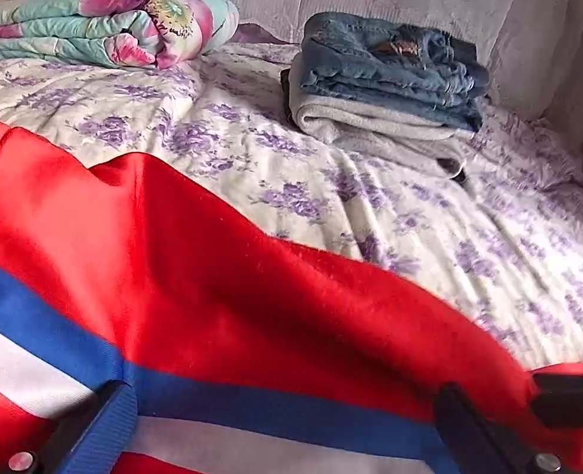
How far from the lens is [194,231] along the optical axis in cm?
12.7

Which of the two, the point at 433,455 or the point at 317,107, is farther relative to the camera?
the point at 317,107

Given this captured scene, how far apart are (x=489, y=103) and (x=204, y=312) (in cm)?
90.4

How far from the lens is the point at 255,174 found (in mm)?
267

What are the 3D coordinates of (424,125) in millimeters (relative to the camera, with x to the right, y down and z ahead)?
(161, -139, 411)

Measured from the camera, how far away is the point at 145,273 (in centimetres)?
12.1

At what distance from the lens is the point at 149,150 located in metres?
0.24

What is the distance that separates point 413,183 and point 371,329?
268mm

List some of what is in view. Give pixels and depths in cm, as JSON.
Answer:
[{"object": "bed", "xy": [406, 193], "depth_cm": 33.0}, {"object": "red pants", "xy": [181, 311], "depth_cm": 12.2}]

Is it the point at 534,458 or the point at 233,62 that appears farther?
the point at 233,62

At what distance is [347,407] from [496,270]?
215 mm

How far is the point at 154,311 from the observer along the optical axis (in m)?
0.12

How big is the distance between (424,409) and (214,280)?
3.52 inches

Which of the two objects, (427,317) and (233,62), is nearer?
(427,317)

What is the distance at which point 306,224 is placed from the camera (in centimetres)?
23.6

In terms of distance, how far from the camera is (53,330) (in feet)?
0.29

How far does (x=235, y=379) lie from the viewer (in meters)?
0.12

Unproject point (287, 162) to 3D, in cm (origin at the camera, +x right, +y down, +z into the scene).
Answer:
(-0.3, -6.3, 30.5)
